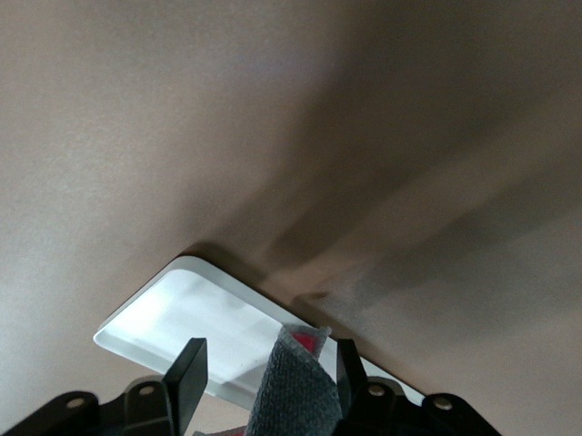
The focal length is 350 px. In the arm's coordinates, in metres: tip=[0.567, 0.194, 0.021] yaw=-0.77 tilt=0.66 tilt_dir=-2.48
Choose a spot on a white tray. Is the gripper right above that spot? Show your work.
White tray: at (182, 318)
Going straight down, the gripper lands at: (271, 354)
Error right in the image ~ -0.052 m
Error up in the image ~ -0.009 m (measured parallel to the ground, though from here the point appears above the landing spot)
Image right, in the arm's axes = (cos(yaw), sin(yaw)) = (cos(-0.77), sin(-0.77)) = (0.718, -0.696)
Image up, in the arm's axes = (-sin(yaw), cos(yaw)) = (0.696, 0.718)
Move = error right * image right + error up * image up = -0.052 * (0.718, -0.696) + (-0.009) * (0.696, 0.718) = (-0.044, 0.030) m
Goal = tip + move = (0.567, 0.194) + (-0.044, 0.030) = (0.523, 0.224) m
Distance to move = sqrt((-0.044)**2 + 0.030**2) = 0.053 m
Lined up (within 0.02 m)? 0.053 >= 0.02, so no
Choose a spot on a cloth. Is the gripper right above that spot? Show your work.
Cloth: at (296, 386)
Going straight down, the gripper lands at: (271, 354)
Error right in the image ~ 0.013 m
Error up in the image ~ 0.017 m (measured parallel to the ground, though from here the point appears below the landing spot)
Image right, in the arm's axes = (cos(yaw), sin(yaw)) = (cos(-0.77), sin(-0.77)) = (0.718, -0.696)
Image up, in the arm's axes = (-sin(yaw), cos(yaw)) = (0.696, 0.718)
Move = error right * image right + error up * image up = 0.013 * (0.718, -0.696) + 0.017 * (0.696, 0.718) = (0.021, 0.003) m
Goal = tip + move = (0.567, 0.194) + (0.021, 0.003) = (0.588, 0.197) m
Distance to move = sqrt(0.021**2 + 0.003**2) = 0.021 m
Lined up (within 0.02 m)? 0.021 >= 0.02, so no
